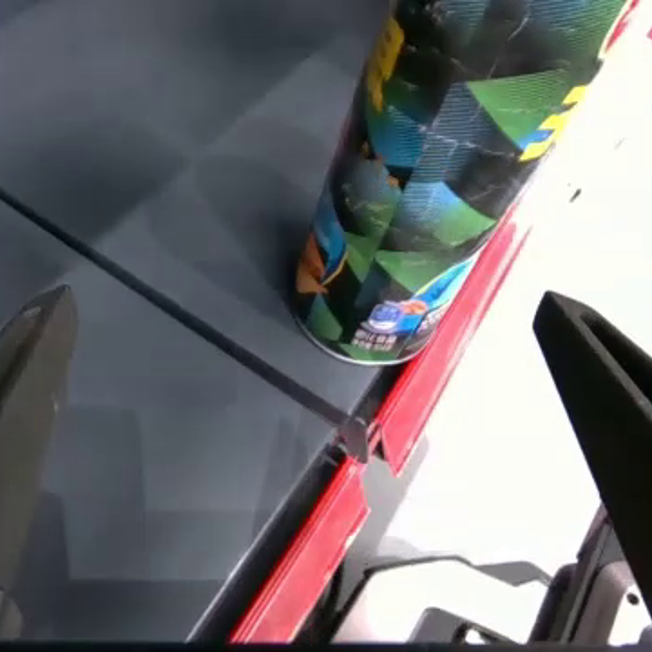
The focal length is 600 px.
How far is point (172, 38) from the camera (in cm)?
35.6
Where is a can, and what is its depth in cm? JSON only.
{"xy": [480, 69], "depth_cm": 14.2}
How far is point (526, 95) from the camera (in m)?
0.15
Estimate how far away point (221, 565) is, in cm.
20.5
